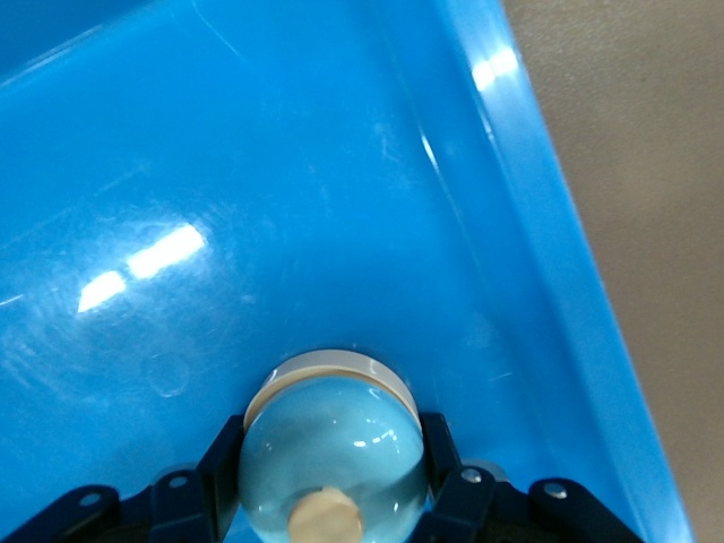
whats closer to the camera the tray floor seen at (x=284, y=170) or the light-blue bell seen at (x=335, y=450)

light-blue bell

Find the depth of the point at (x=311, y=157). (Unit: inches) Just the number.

5.5

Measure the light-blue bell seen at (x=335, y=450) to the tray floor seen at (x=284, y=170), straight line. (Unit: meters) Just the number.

0.086

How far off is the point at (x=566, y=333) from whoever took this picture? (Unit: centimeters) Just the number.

11.8

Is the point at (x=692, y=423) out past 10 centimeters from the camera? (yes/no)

Yes

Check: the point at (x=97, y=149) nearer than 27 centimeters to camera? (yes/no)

Yes

